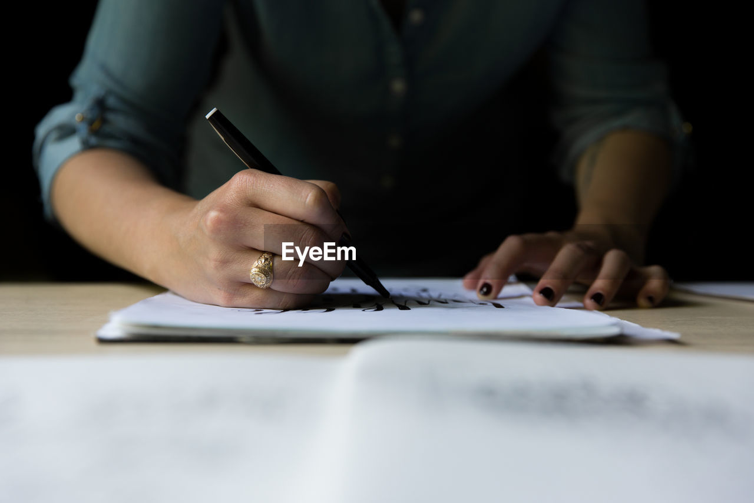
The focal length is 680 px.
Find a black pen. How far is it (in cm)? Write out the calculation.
Position in the image: (268, 167)
Opposite edges: (210, 112), (389, 296)
Size in the image = √((389 - 210)² + (296 - 112)²) = 257 px
Real size ≈ 13.6 cm
Depth = focal length · real size / size in the image = 680 · 13.6 / 257 = 36.0 cm
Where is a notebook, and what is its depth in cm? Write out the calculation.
Position in the image: (369, 314)
Opposite edges: (97, 332), (672, 332)
Size in the image = 672 - 97 = 575 px
Real size ≈ 26.4 cm
Depth = focal length · real size / size in the image = 680 · 26.4 / 575 = 31.2 cm
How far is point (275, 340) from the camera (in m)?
0.292
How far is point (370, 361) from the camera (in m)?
0.235
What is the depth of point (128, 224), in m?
0.414
